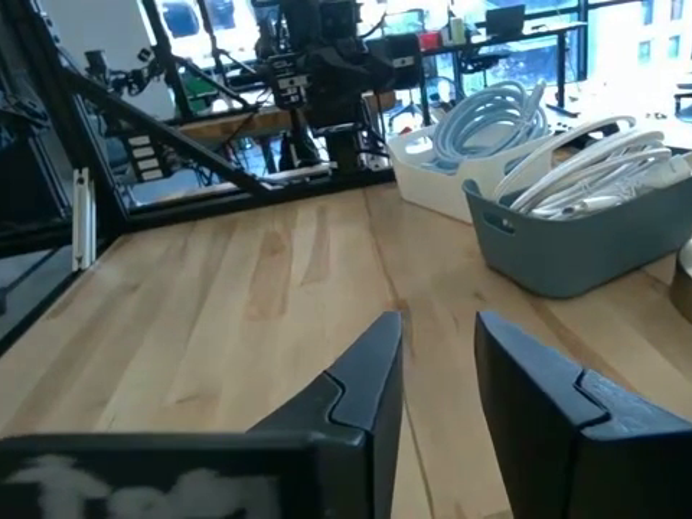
From the fingertips, the distance to the grey bin at column 558, row 257 comes to 27.3 cm.
